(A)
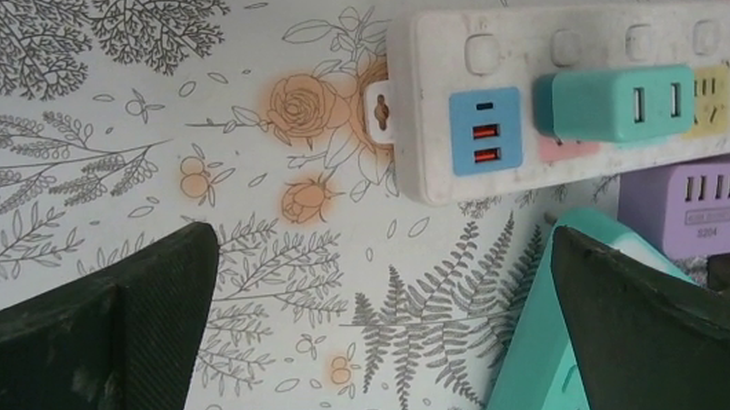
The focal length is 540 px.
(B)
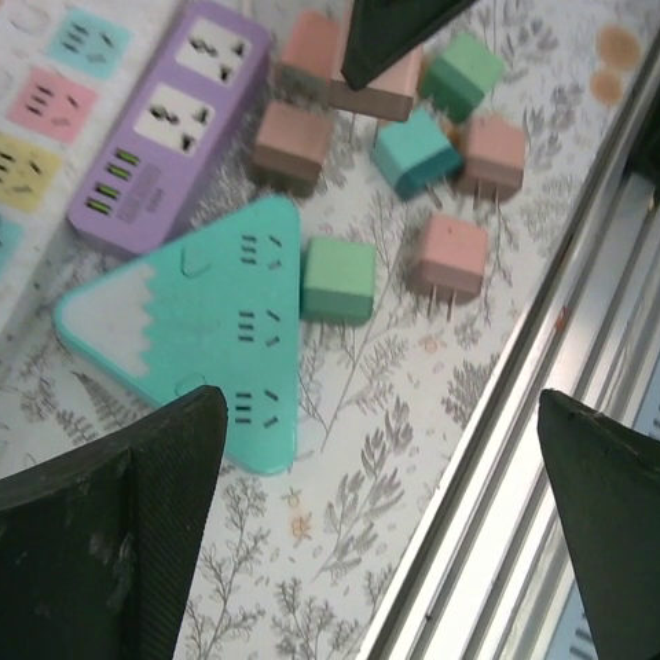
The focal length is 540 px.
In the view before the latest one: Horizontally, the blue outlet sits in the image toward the right.
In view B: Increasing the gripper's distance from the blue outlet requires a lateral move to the right.
